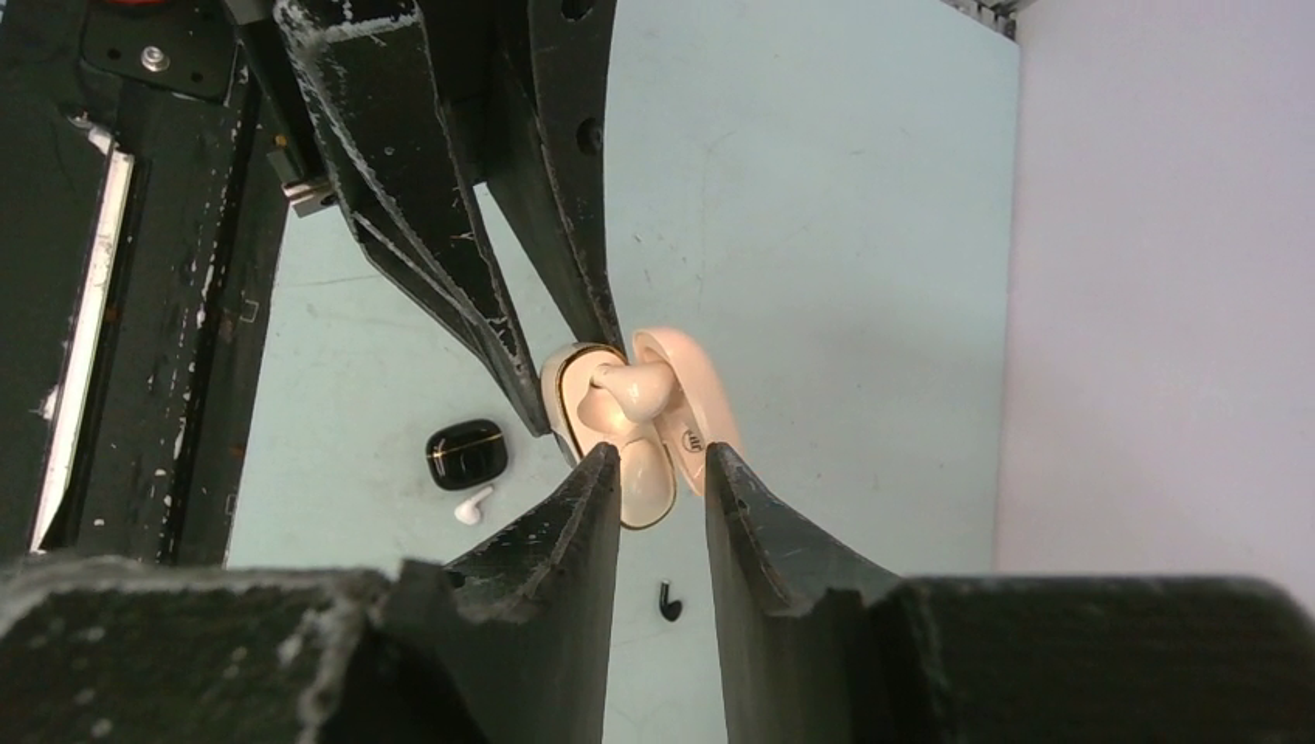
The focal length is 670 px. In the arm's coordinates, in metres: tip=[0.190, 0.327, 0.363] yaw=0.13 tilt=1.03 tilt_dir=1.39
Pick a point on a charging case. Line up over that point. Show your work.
Charging case: pixel (659, 445)
Going straight down, the gripper lands at: (434, 433)
Offset right in the image ≈ 0.013 m
Offset up in the image ≈ 0.000 m
Image right, in the arm's axes = (cos(yaw), sin(yaw)) = (cos(0.13), sin(0.13)) = (0.992, 0.130)
Image up, in the arm's axes = (-sin(yaw), cos(yaw)) = (-0.130, 0.992)
Move = offset right · image right + offset up · image up = 0.013 · (0.992, 0.130) + 0.000 · (-0.130, 0.992) = (0.013, 0.002) m
Goal = tip + move = (0.190, 0.327) + (0.013, 0.002) = (0.203, 0.329) m
Distance to move = √(0.013² + 0.002²) = 0.013 m
Lined up before the move (within 0.02 m)? 0.013 < 0.02, so yes
